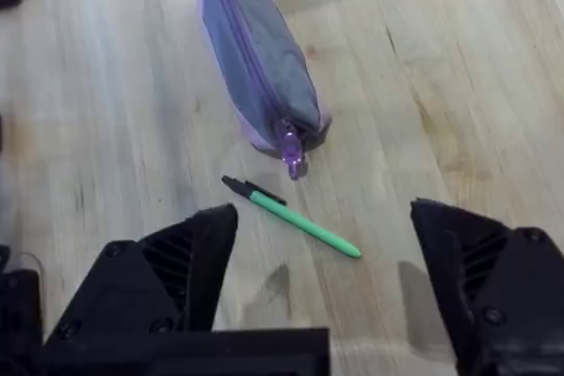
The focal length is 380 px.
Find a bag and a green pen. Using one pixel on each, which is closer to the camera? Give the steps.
Bag: at (283, 120), depth: about 30.9 cm
Green pen: at (247, 188), depth: about 35.7 cm
Compare the depths: 30.9 < 35.7
Closer to the camera: bag
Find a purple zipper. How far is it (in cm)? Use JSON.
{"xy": [290, 146], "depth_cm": 32.9}
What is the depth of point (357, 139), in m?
0.373
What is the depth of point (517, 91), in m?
0.382
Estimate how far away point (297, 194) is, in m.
0.360
